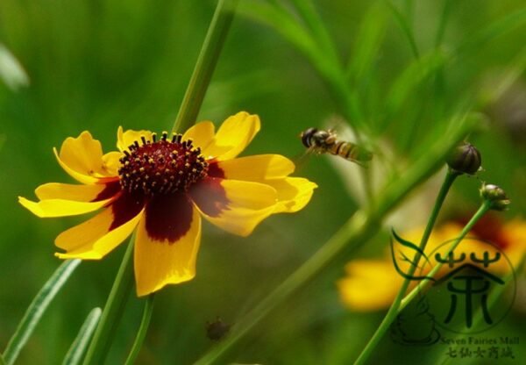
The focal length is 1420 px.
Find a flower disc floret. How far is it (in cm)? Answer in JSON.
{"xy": [161, 166], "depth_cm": 16.5}
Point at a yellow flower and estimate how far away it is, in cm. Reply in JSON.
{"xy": [167, 194], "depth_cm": 16.4}
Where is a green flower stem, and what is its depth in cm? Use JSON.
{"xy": [453, 246], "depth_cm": 16.1}
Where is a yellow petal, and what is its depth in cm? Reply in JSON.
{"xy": [60, 207], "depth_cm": 15.8}
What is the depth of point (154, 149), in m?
0.168
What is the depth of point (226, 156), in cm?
16.4
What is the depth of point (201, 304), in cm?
21.5
